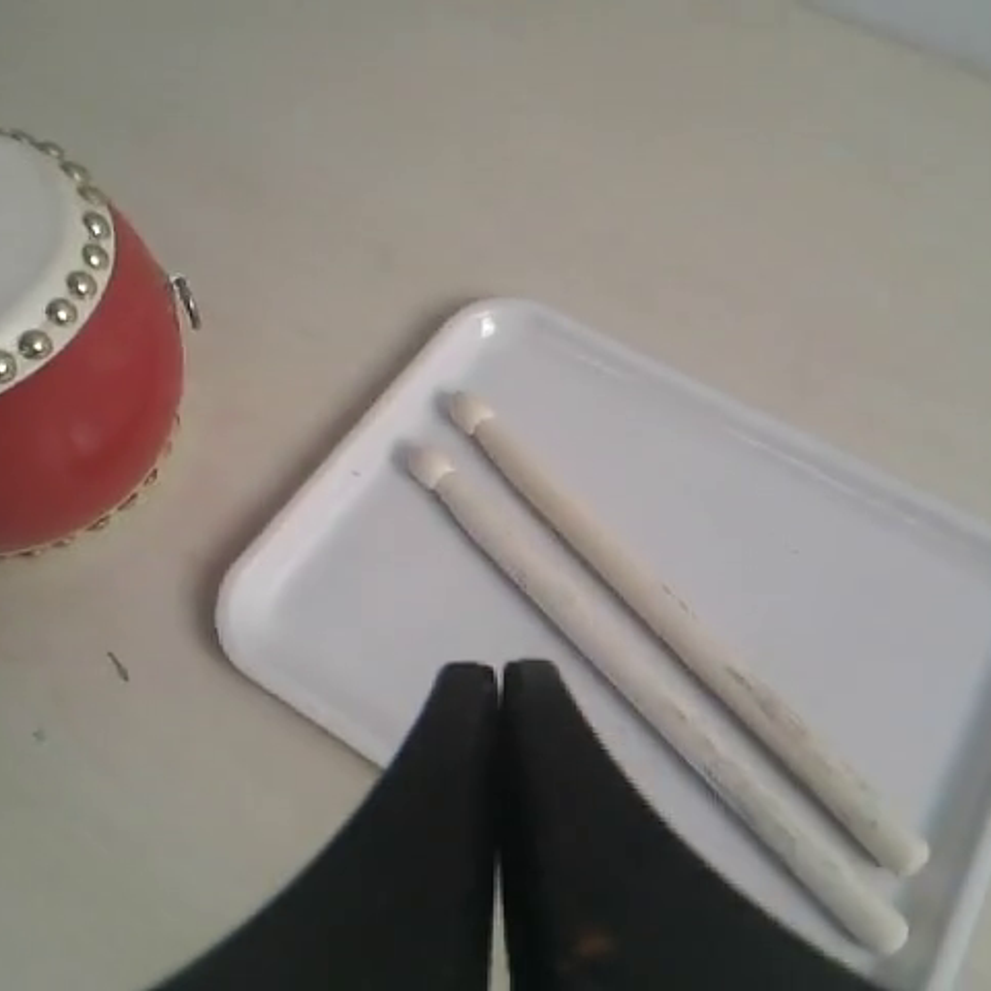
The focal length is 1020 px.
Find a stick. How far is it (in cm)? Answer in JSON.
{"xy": [872, 919], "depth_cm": 31.4}
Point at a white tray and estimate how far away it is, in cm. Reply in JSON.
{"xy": [913, 628], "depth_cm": 36.7}
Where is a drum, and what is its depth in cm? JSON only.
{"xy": [9, 335], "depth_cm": 30.7}
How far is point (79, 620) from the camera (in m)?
0.368
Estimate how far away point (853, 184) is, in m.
0.496
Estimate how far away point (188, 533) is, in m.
0.387
